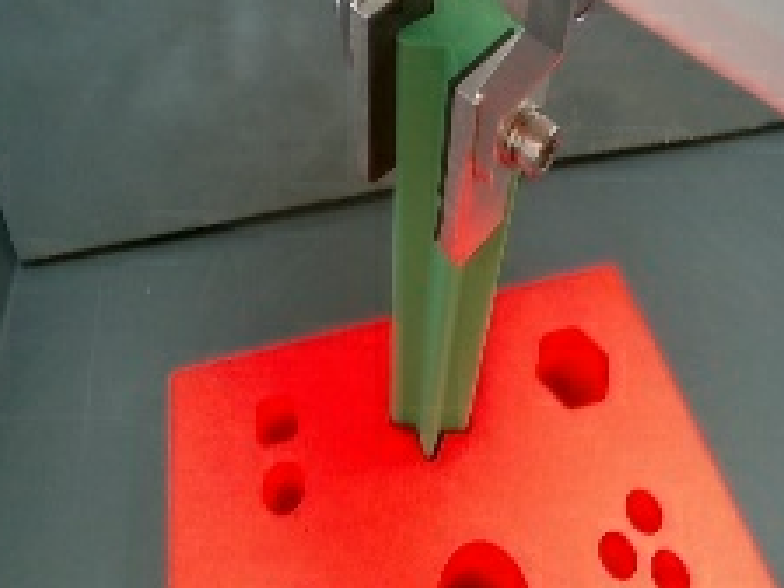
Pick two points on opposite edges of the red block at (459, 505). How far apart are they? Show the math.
Real span ≈ 23.6 cm
Edge pixels: (169, 505), (733, 505)
Span in the image = 733 − 169 = 564 px
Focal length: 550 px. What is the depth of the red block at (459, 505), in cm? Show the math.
Distance from the camera = focal length × real span ÷ span in the image = 550 × 23.6 ÷ 564 = 23.0 cm
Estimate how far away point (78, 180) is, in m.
0.345
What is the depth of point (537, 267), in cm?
36.0
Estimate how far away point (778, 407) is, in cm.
31.1
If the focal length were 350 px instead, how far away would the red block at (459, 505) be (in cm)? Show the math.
Distance from the camera = focal length × real span ÷ span in the image = 350 × 23.6 ÷ 564 = 14.6 cm
